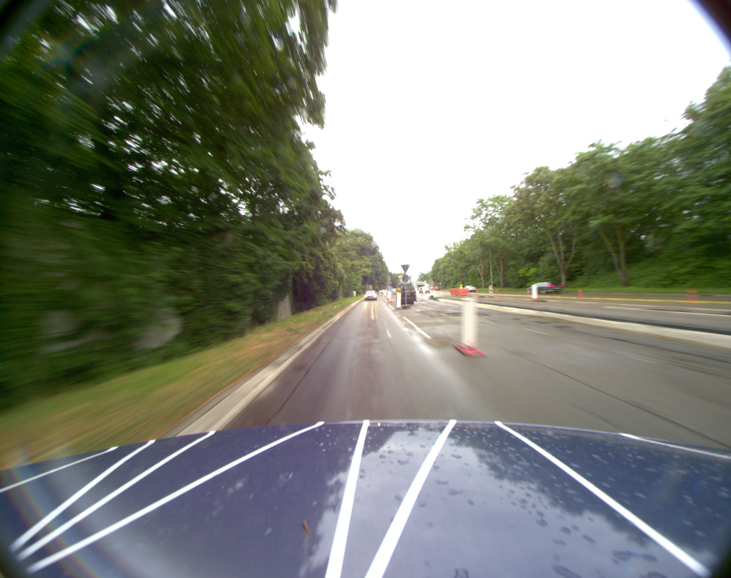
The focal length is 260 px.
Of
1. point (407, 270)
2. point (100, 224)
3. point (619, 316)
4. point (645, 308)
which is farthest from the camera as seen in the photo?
point (407, 270)

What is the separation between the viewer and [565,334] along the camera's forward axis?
28.2 ft

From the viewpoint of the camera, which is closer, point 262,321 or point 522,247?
point 262,321

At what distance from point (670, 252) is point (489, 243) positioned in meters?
25.2

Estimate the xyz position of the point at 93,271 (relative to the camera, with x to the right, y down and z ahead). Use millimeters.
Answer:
(-6436, -489, 6050)

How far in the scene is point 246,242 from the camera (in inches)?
383

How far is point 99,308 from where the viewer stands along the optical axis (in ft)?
23.5

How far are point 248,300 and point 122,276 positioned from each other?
3.36 metres

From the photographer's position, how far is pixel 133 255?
25.7ft

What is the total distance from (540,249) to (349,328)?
41239 millimetres

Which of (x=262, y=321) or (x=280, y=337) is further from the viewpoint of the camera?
(x=262, y=321)

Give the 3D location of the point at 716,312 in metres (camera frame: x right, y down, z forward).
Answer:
(14.62, 0.88, 10.74)

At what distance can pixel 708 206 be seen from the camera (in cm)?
1762

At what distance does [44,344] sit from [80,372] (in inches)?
38.7

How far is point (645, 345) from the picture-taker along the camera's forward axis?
21.9 feet

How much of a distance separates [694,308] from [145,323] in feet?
74.6

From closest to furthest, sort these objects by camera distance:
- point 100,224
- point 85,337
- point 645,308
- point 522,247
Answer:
point 85,337, point 100,224, point 645,308, point 522,247

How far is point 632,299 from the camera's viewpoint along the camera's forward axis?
1885 centimetres

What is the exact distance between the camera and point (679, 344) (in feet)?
21.9

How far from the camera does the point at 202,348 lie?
329 inches

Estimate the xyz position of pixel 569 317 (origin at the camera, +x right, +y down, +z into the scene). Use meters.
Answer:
(9.35, 1.18, 11.84)

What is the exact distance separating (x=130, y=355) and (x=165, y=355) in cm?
92

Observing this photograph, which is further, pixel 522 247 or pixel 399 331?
pixel 522 247
